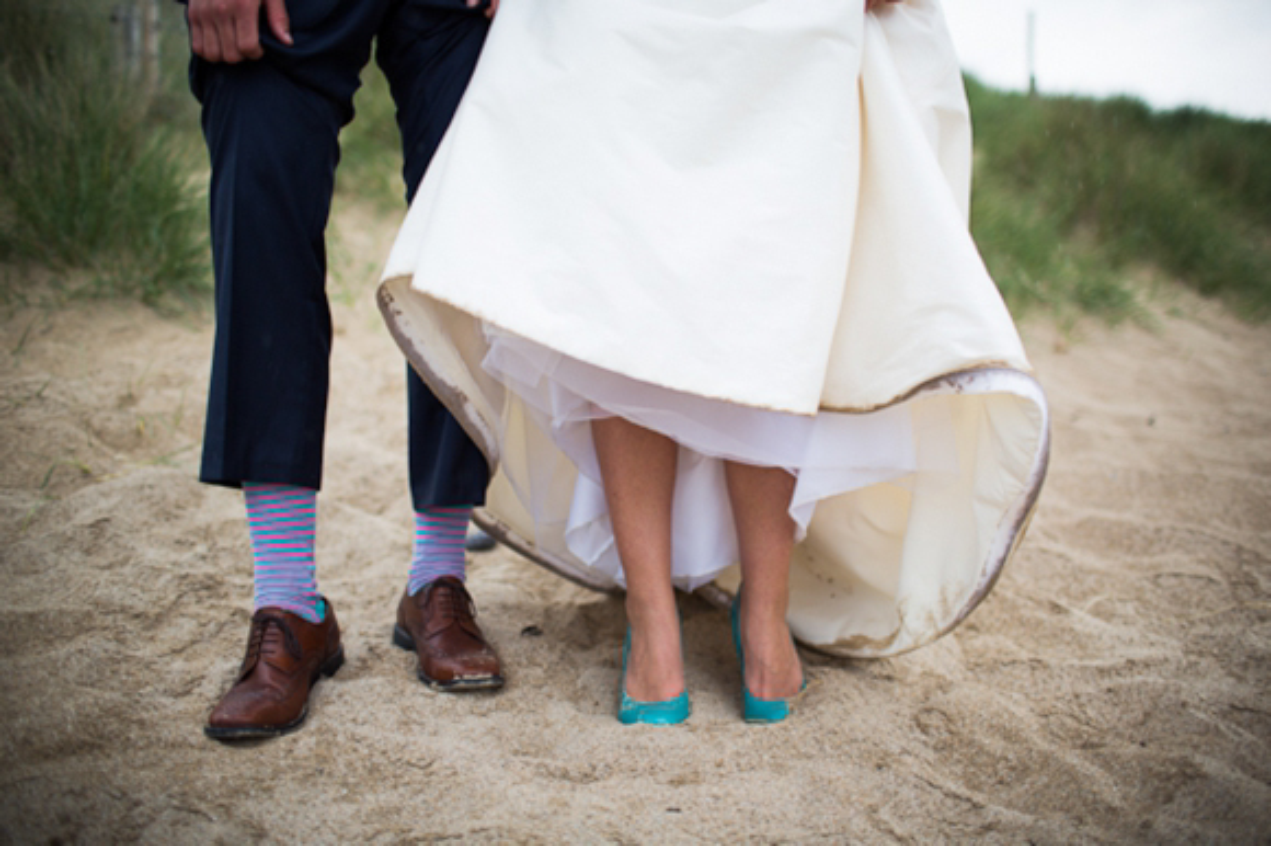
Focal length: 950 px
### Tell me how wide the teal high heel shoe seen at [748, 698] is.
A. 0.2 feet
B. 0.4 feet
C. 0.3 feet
C

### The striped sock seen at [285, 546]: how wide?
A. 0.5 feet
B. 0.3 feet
B

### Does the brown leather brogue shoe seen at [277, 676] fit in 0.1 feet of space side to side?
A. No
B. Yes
A

